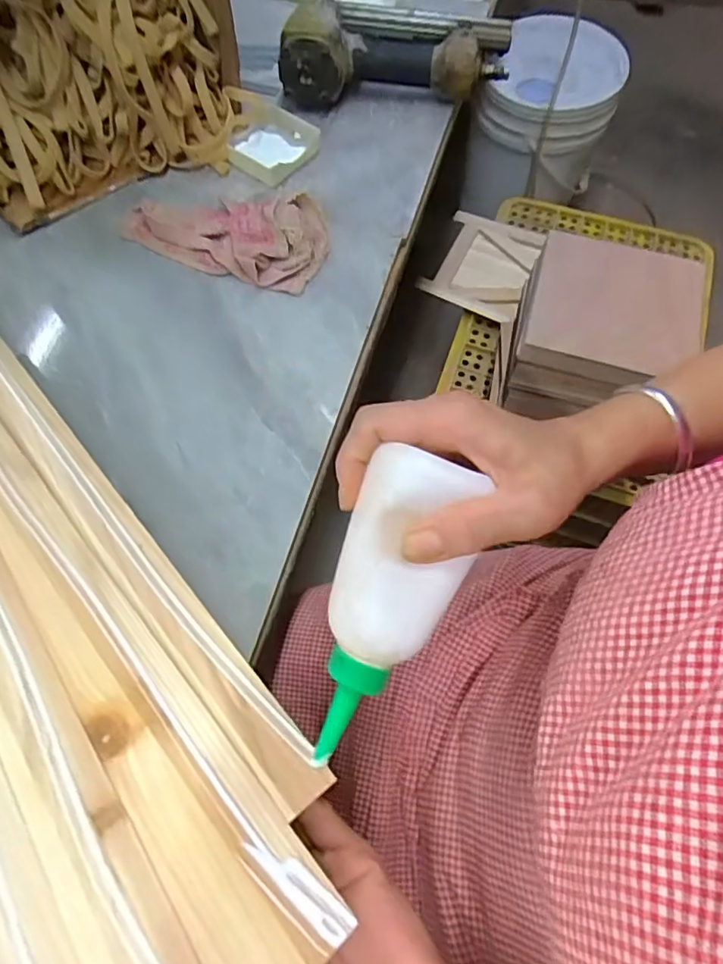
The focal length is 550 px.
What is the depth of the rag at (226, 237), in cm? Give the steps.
Opposite edges: (125, 236), (327, 225)
Actual size: about 17.9 cm
Apparent size = sqrt((327 - 125)^2 + (236 - 225)^2) = 202 px
Depth = focal length * actual size / apparent size = 550 * 17.9 / 202 = 48.7 cm
